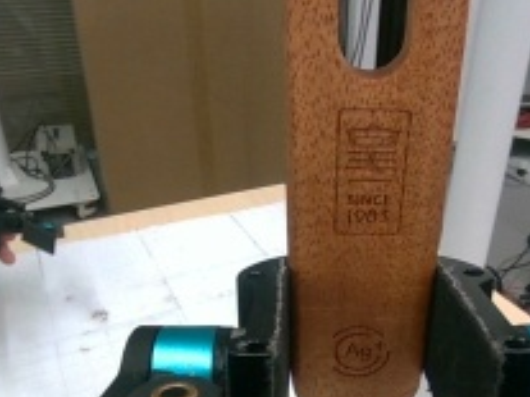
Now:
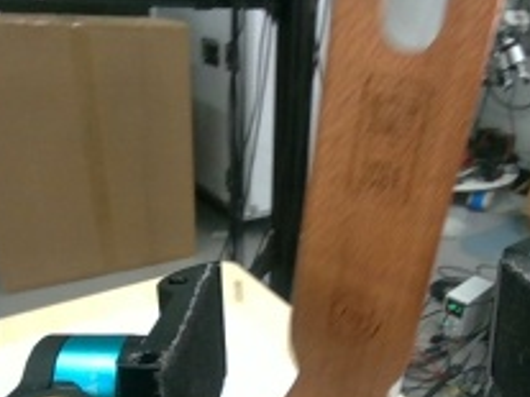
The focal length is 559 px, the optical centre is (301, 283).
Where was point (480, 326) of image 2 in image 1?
out of view
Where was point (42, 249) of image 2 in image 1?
[150, 186]
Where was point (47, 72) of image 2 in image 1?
[160, 14]
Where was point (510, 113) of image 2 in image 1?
out of view
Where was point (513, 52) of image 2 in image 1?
out of view
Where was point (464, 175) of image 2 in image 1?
out of view
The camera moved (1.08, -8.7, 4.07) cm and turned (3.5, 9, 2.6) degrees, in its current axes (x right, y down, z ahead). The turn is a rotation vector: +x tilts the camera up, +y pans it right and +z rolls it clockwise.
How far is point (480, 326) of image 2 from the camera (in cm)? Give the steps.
Match in image 1: out of view, so can't triangulate
Depth ≈ 180.9 cm
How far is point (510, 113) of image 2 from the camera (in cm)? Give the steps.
Match in image 1: out of view, so can't triangulate
Depth ≈ 326.8 cm
